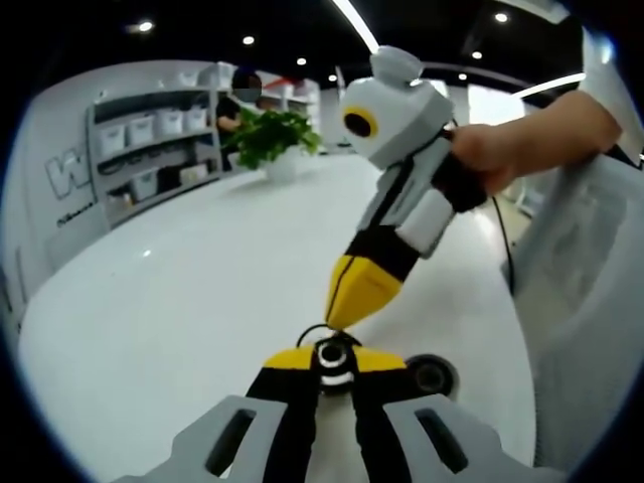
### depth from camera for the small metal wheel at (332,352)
The small metal wheel at (332,352) sits about 12.4 cm away.

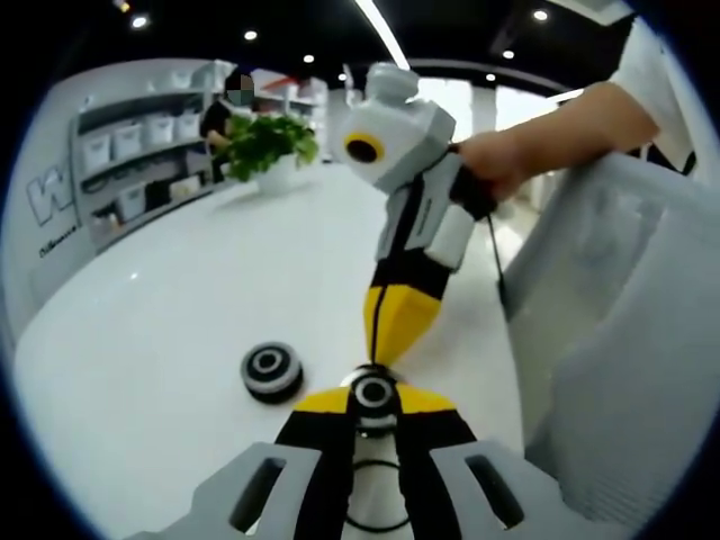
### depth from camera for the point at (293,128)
The point at (293,128) sits about 62.2 cm away.

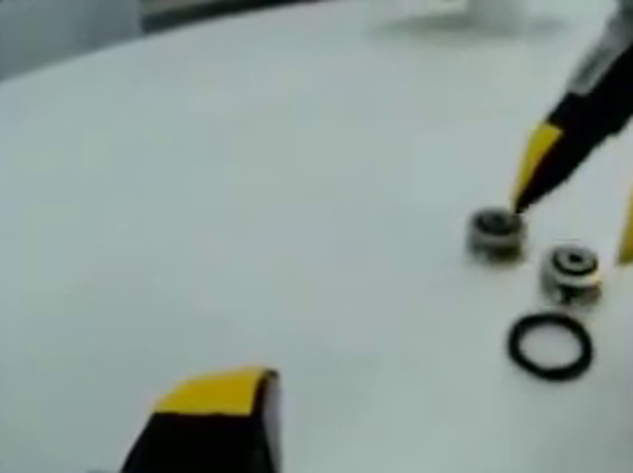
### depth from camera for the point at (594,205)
The point at (594,205) sits about 34.4 cm away.

